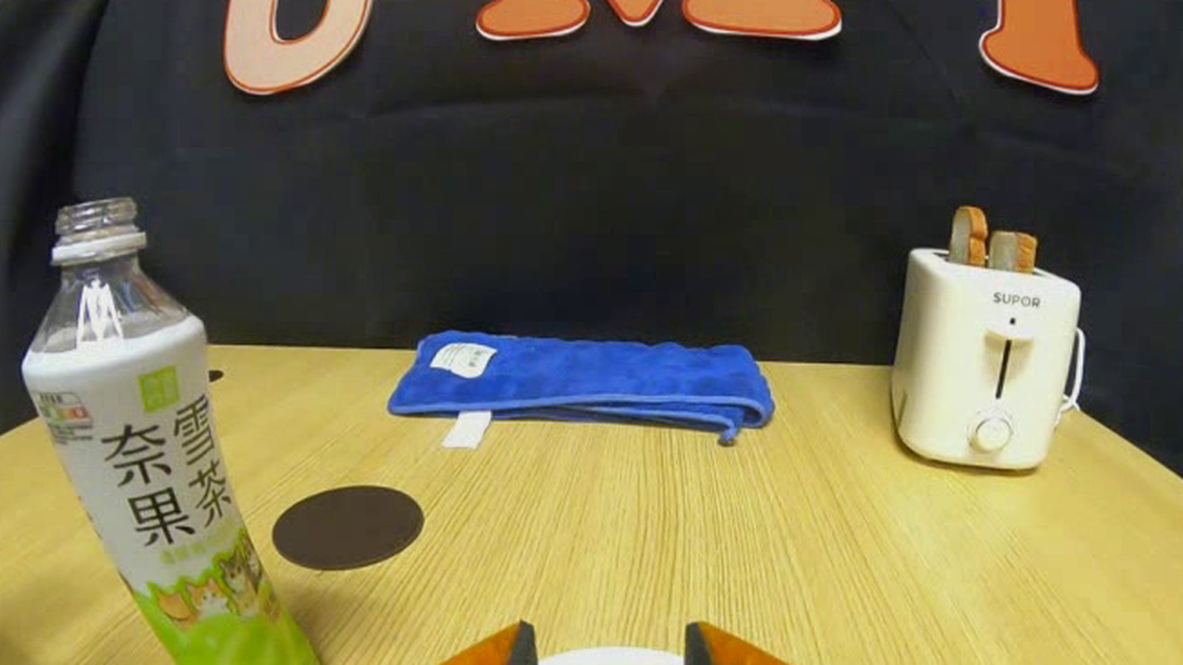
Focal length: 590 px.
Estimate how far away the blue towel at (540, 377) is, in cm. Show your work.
Physical size ~ 34.4 cm
Edge pixels: (413, 365), (771, 399)
Apparent size = sqrt((771 - 413)**2 + (399 - 365)**2) = 360 px
Depth = focal length * physical size / apparent size = 590 * 34.4 / 360 = 56.4 cm
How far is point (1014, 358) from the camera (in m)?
0.336
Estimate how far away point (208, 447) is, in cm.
13.2
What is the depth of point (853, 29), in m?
0.454
